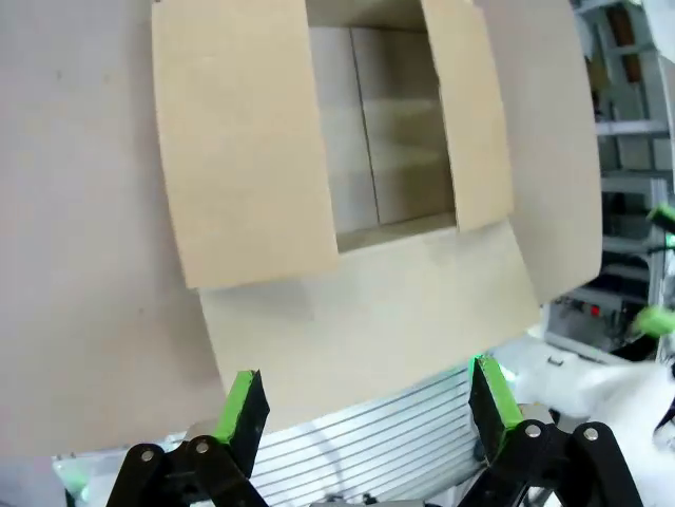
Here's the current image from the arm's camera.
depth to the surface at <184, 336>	0.403 metres
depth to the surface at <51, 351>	0.323 metres
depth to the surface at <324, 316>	0.324 metres
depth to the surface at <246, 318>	0.306 metres
